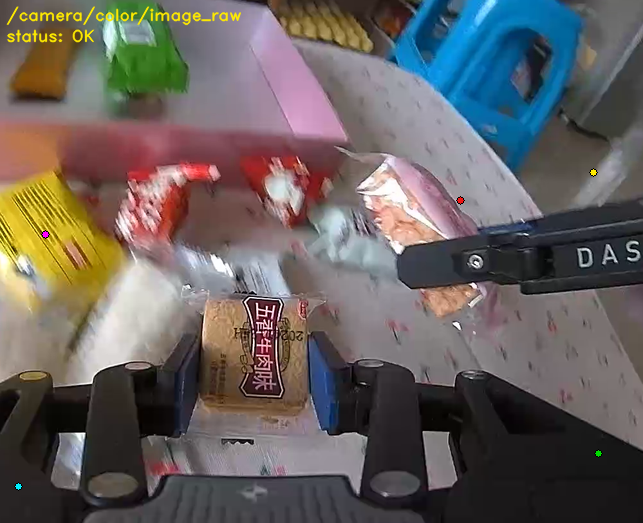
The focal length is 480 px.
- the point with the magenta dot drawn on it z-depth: 19.4 centimetres
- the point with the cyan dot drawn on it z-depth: 5.2 centimetres
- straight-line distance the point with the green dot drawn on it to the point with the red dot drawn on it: 35.0 centimetres
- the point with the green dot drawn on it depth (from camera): 6.6 centimetres
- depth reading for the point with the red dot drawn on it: 39.9 centimetres
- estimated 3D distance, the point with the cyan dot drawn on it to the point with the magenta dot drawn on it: 17.1 centimetres
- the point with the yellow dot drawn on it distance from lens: 183.7 centimetres
